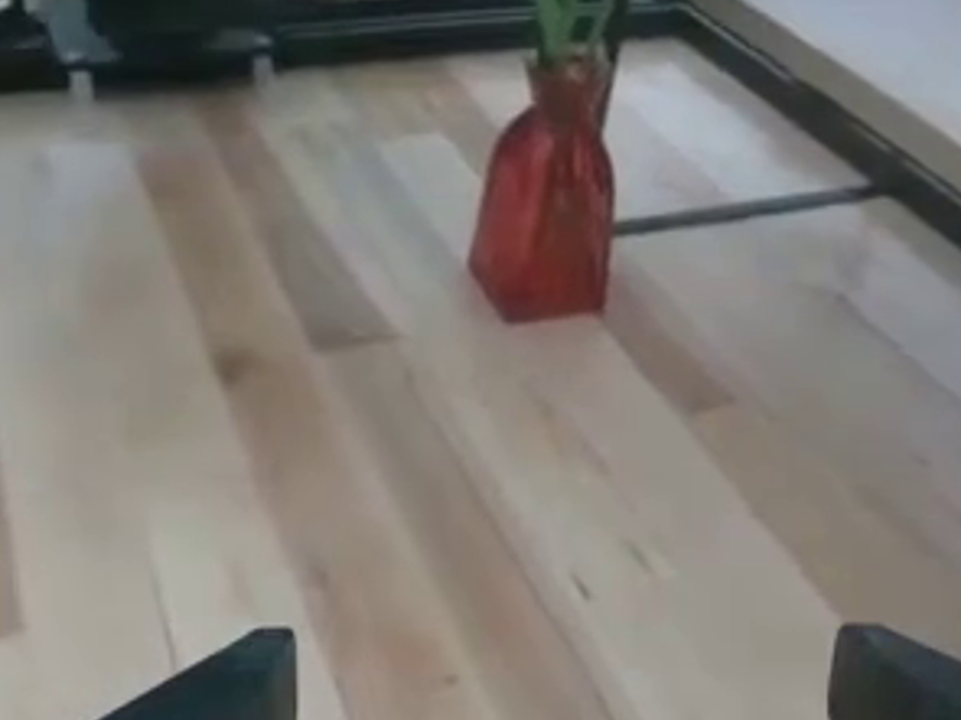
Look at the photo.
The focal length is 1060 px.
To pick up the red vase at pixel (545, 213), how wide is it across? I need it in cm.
I'd estimate 5.5 cm.
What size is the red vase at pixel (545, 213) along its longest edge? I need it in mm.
around 107 mm
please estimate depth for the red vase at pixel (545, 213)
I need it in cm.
I'd say 45.8 cm.
